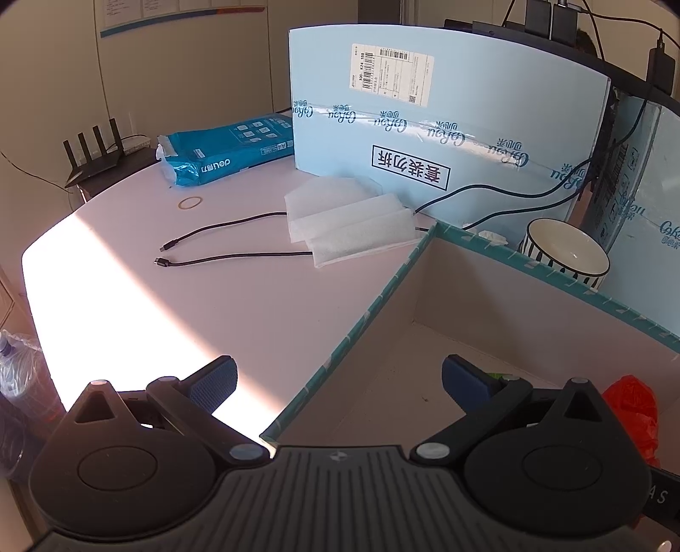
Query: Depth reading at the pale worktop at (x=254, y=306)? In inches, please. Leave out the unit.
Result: 12.8
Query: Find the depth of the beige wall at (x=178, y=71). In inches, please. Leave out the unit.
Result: 52.0
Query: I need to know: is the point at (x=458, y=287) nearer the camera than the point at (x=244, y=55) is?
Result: yes
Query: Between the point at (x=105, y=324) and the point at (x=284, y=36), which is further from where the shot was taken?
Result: point at (x=284, y=36)
